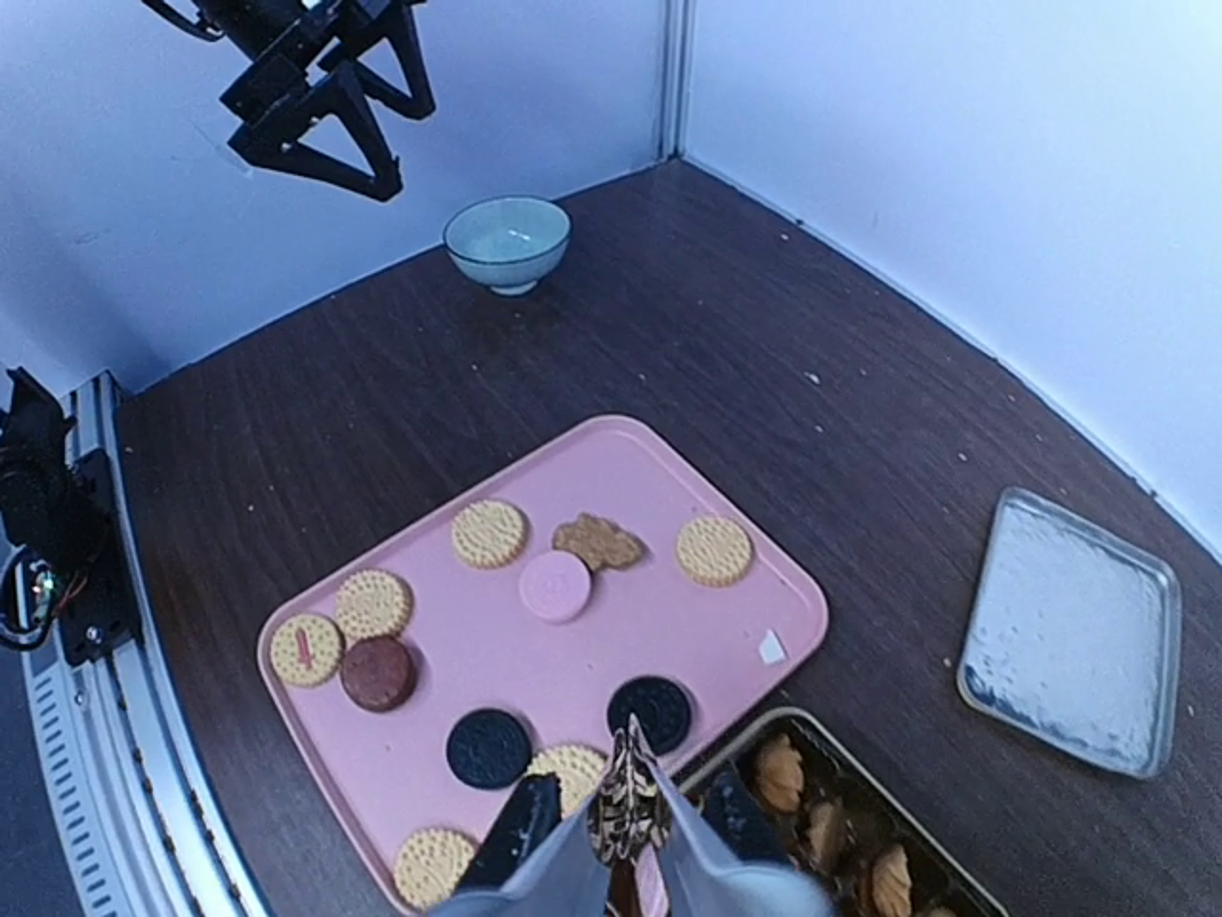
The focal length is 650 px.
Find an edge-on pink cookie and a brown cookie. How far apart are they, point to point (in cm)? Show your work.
Edge-on pink cookie: pixel (554, 587), depth ≈ 38.2 cm
Brown cookie: pixel (596, 539), depth ≈ 40.1 cm
Gap across the image ≈ 3.6 cm
Depth gap = 40.1 - 38.2 = 1.9 cm
Total distance = sqrt(gap across the image^2 + depth gap^2) = sqrt(3.6^2 + 1.9^2) = 4.1 cm
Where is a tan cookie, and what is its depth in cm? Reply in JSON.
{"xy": [308, 644], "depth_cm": 35.2}
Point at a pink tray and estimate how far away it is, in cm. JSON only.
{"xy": [485, 654], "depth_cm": 36.2}
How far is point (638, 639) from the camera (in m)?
0.371
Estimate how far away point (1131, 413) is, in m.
0.461
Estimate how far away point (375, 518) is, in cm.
42.1
